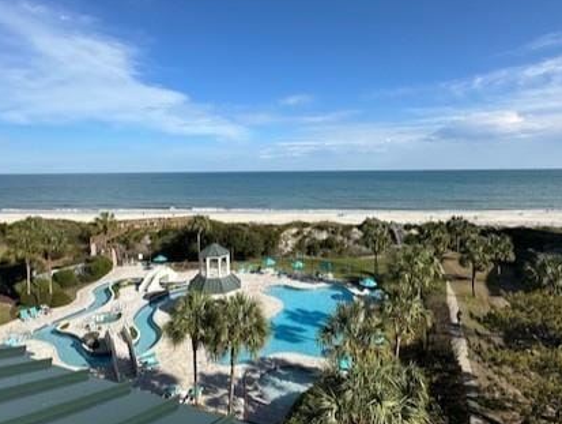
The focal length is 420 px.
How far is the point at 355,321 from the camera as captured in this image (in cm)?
1593

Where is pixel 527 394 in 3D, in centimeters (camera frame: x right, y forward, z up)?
(747, 1325, -552)

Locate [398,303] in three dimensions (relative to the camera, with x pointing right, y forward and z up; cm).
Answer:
(478, 1755, -372)

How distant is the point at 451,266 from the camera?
39245 mm

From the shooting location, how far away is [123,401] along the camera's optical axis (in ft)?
14.5

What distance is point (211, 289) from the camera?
26921 mm

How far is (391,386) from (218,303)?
7.19m

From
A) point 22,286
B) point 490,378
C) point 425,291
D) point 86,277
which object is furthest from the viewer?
point 86,277

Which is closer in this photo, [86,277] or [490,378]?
[490,378]

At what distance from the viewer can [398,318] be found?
57.2ft

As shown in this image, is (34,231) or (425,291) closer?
(425,291)

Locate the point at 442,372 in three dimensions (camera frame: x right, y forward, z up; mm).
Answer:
(6891, 18479, -6834)

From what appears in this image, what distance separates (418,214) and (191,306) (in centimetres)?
6539

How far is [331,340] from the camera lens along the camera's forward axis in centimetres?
1626

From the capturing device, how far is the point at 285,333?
80.4 ft

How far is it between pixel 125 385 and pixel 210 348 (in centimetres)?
1061

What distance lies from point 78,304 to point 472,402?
79.7ft

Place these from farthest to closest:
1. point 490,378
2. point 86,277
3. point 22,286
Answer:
point 86,277
point 22,286
point 490,378

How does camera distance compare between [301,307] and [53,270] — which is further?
[53,270]

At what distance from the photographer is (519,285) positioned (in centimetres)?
3256

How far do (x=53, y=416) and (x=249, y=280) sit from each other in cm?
3068

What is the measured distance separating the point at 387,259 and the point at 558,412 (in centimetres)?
2696

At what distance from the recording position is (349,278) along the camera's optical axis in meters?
34.5
